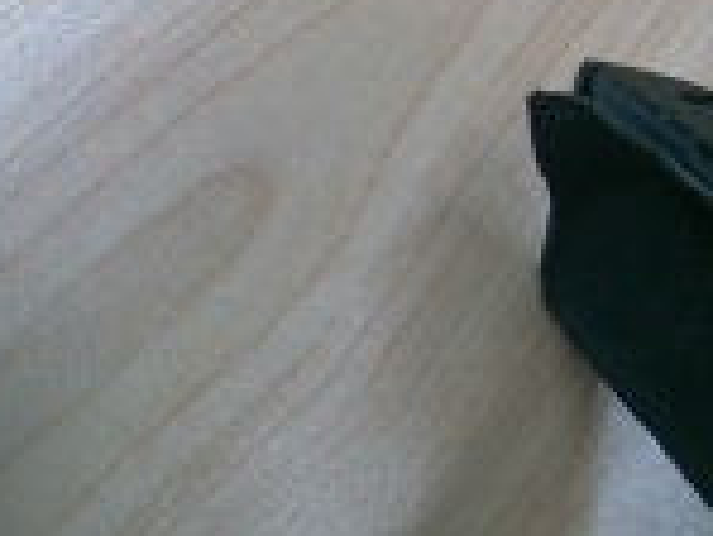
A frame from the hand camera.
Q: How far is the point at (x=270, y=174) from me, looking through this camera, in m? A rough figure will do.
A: ~0.11 metres
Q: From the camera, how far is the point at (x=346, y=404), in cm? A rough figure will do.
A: ~10 centimetres
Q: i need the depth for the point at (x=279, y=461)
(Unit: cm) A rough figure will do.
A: ~10 centimetres
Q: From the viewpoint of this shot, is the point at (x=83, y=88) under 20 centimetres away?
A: yes
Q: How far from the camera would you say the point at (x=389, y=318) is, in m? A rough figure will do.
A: ~0.11 metres
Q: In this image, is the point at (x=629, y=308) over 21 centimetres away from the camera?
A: no
